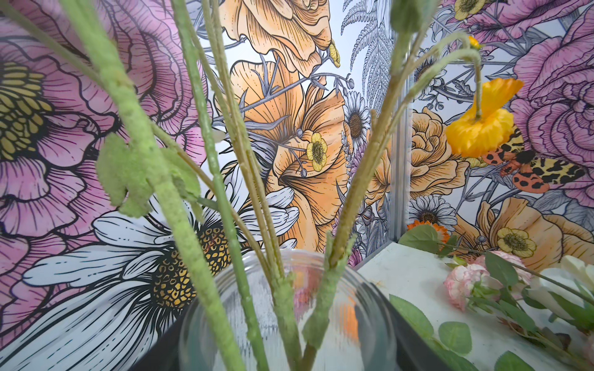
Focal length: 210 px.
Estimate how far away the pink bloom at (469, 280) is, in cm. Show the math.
Real span ≈ 7.3 cm
Opposite edges: (448, 298), (485, 269)
Apparent span = sqrt((485 - 448)^2 + (298 - 269)^2) = 47 px
Distance from the camera = focal length * real span / apparent span = 210 * 7.3 / 47 = 32.6 cm
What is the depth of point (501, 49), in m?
0.447
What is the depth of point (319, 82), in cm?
38.0
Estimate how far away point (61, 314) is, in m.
0.173
